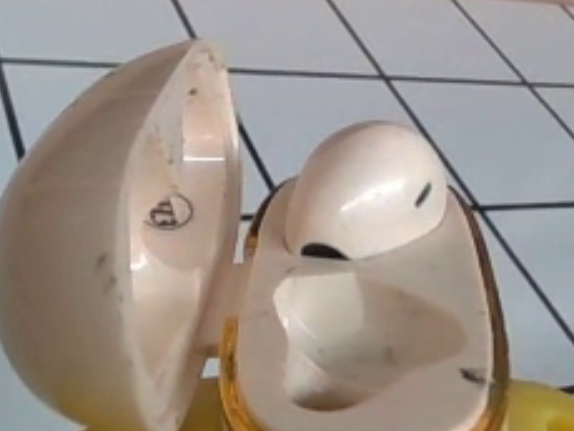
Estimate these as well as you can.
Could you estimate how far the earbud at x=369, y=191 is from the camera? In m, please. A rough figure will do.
0.09 metres
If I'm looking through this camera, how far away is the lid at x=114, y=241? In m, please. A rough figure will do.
0.07 metres
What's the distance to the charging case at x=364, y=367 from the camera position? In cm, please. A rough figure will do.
8 centimetres
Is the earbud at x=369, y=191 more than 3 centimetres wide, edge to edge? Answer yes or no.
no
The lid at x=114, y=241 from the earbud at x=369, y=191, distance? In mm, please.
30 millimetres
